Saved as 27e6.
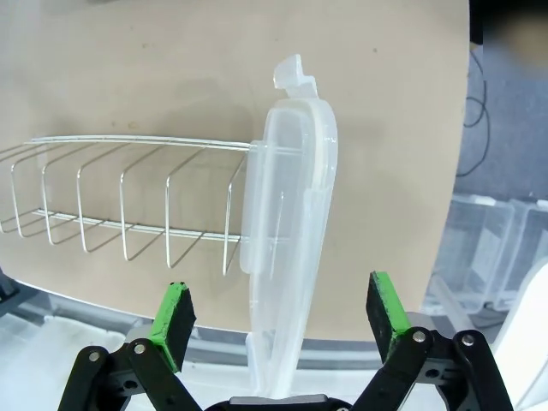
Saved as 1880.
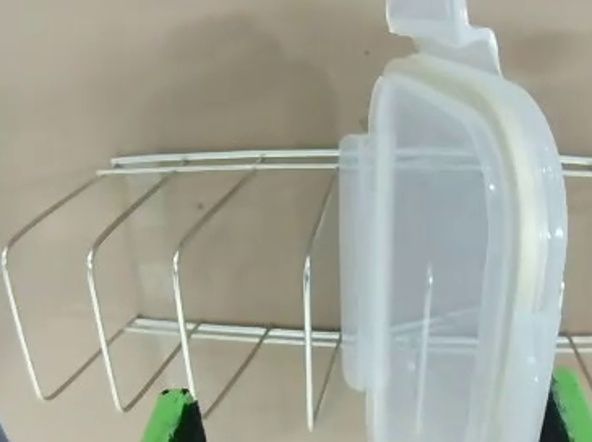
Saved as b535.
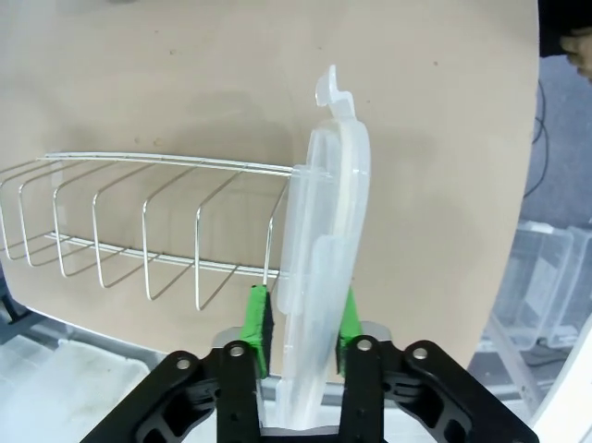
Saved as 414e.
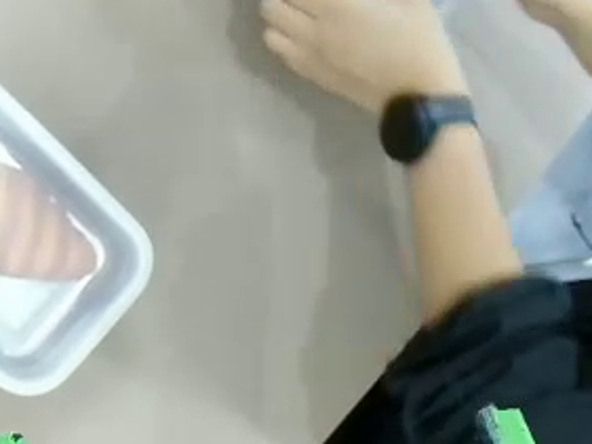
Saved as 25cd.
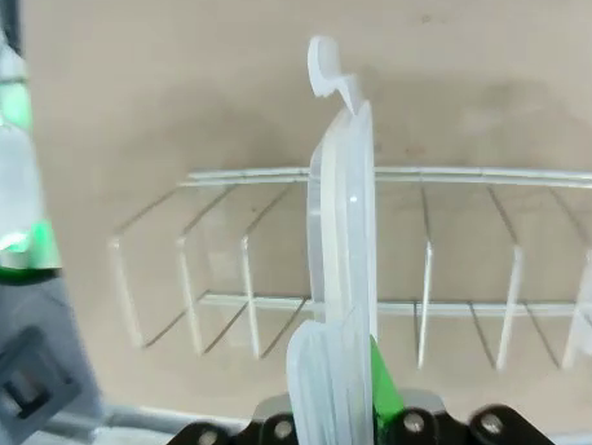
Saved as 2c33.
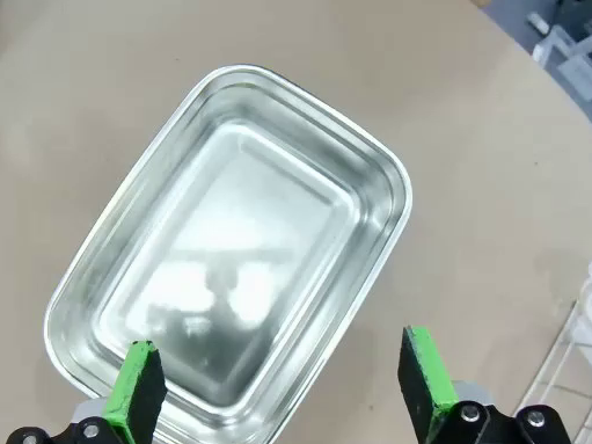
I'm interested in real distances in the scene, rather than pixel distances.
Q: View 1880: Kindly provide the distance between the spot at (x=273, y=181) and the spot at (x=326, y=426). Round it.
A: 5 inches
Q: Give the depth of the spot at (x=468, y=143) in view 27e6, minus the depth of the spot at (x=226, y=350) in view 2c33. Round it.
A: 33 inches
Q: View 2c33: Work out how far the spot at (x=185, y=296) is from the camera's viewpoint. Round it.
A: 9 inches
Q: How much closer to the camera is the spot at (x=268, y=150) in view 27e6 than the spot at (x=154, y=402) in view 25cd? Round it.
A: 5 inches
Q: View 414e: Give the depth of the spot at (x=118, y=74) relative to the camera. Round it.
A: 21 inches
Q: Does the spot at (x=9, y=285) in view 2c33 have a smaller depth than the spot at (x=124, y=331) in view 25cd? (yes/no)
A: Yes
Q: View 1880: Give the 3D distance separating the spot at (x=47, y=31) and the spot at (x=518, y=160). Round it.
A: 10 inches
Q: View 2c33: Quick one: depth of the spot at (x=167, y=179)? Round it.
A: 10 inches
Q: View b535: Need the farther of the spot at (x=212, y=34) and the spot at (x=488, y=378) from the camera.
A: The spot at (x=488, y=378)
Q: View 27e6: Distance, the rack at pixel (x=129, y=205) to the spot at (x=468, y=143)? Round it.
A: 49 inches
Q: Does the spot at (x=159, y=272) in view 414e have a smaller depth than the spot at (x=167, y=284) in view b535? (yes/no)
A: No
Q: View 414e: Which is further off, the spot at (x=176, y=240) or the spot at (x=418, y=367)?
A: The spot at (x=176, y=240)
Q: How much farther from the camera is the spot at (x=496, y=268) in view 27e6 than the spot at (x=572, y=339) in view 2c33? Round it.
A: 35 inches
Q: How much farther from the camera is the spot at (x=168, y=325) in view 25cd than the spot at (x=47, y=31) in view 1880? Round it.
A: 3 inches
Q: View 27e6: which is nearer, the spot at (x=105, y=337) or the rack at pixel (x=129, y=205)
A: The rack at pixel (x=129, y=205)
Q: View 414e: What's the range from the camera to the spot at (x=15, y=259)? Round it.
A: 18 inches
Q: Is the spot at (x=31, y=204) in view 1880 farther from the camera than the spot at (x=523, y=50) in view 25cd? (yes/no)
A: Yes
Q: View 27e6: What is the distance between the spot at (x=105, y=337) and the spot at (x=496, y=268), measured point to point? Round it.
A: 76 inches
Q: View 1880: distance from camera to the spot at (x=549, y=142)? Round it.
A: 4 inches
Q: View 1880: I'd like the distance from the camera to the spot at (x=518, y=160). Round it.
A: 4 inches
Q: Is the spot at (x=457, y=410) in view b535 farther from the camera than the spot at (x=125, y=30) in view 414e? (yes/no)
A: No
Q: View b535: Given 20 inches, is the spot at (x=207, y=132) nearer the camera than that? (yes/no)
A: Yes
